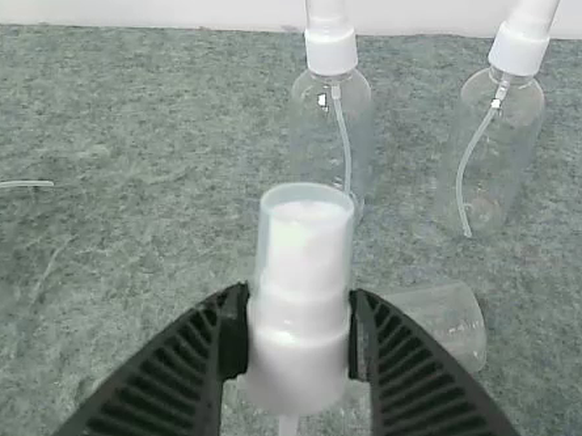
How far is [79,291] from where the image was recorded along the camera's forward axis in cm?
29.4

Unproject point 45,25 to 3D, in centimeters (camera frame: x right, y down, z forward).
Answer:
(-17.7, -13.9, 42.9)

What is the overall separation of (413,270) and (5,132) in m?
0.25

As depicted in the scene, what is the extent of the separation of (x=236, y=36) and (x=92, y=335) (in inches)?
9.16

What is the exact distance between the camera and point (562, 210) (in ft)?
1.00

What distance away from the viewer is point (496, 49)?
22.3 centimetres

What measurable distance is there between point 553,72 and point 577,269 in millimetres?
145

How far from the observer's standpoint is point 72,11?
433 millimetres

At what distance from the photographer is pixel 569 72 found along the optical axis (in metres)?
0.36

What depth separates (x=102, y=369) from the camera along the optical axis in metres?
0.27

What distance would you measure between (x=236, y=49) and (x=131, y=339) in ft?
0.71

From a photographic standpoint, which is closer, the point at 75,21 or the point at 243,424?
the point at 243,424

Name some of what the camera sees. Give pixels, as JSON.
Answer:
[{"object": "small clear cap", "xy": [446, 322]}]

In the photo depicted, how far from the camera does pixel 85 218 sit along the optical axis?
1.047 ft

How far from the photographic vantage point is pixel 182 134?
354mm

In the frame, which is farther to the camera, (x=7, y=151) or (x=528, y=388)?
(x=7, y=151)

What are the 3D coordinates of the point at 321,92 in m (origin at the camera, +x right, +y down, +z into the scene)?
(0.012, -0.048, 0.223)

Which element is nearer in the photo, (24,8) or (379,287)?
(379,287)
